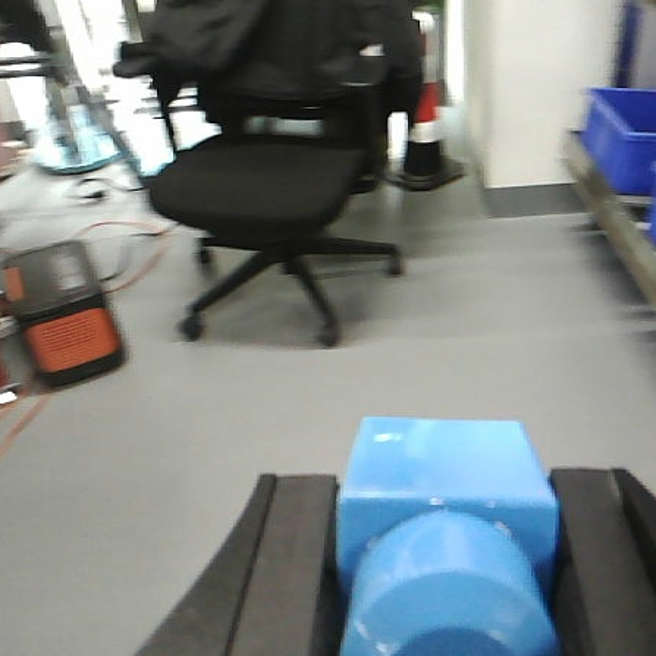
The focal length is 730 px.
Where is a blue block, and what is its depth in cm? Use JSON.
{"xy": [448, 468], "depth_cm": 10.6}
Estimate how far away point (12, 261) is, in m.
1.83
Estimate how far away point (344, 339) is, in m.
1.93
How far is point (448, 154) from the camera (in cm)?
281.3
